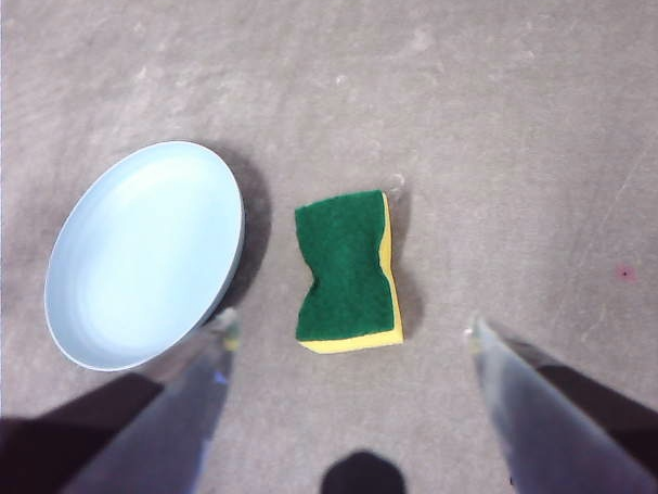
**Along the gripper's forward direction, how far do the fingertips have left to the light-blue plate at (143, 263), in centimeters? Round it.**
27 cm

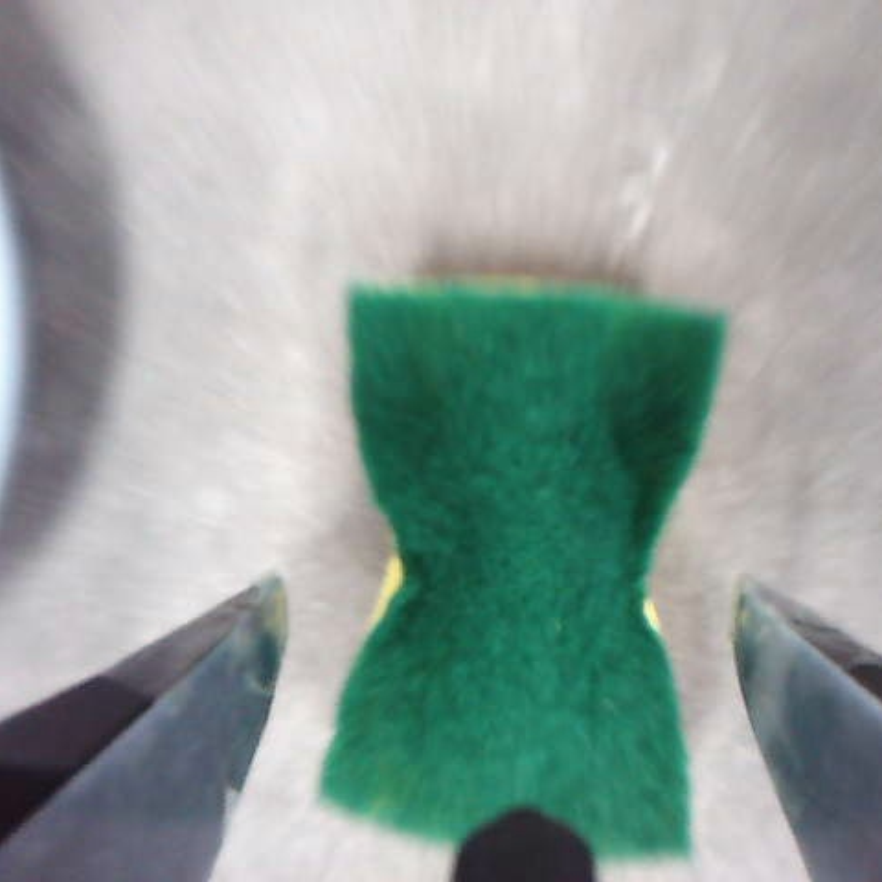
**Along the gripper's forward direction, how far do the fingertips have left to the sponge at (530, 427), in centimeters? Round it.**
2 cm

